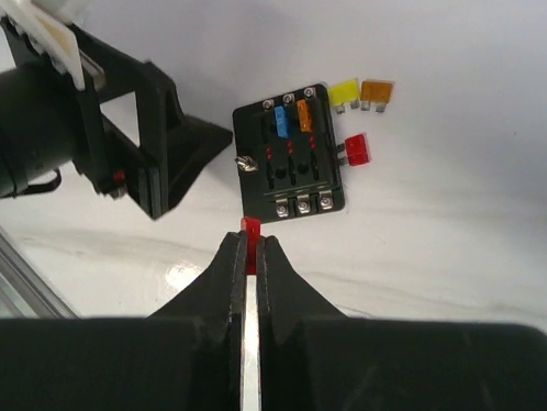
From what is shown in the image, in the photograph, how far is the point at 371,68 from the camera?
27.4 centimetres

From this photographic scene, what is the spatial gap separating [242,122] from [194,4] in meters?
0.116

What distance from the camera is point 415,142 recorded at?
0.854ft

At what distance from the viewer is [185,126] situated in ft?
0.796

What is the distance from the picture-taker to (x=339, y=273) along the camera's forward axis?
273mm

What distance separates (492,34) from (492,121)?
51 mm

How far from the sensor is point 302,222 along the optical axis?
0.939 ft

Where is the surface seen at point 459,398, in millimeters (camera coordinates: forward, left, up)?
(31, -13, -14)

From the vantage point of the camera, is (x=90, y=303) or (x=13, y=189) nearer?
(x=13, y=189)

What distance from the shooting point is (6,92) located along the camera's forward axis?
0.676 feet

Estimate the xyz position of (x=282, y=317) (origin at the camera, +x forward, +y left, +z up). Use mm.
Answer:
(79, -2, -20)

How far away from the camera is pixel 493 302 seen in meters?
0.237

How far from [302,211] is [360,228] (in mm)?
38

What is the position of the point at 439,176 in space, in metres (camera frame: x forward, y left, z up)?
(0.253, -0.097, 0.017)

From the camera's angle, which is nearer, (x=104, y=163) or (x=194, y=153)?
(x=104, y=163)

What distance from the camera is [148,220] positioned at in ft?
1.111

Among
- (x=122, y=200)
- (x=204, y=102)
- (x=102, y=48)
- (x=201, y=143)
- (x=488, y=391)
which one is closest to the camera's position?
(x=488, y=391)

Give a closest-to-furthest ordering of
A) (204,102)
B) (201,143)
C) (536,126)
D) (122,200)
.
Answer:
(536,126), (201,143), (204,102), (122,200)

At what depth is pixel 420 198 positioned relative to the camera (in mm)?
257

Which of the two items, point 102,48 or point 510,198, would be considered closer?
point 102,48

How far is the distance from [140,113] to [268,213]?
0.107m

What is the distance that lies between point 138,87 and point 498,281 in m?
0.214

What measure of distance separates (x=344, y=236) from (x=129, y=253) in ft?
0.579
